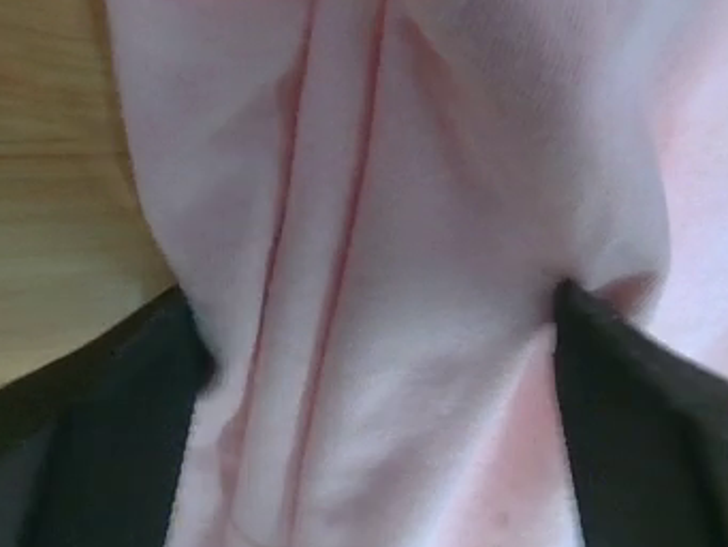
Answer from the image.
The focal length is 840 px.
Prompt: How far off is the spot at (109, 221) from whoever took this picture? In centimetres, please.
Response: 13.3 centimetres.

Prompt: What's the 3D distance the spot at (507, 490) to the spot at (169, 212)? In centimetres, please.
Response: 9.3 centimetres.

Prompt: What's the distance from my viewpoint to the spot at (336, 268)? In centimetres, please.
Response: 13.1 centimetres.

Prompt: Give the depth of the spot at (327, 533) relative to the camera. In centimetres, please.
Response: 16.4 centimetres.

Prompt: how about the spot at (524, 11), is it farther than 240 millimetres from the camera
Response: No.

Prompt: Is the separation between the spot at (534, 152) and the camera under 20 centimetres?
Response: Yes.

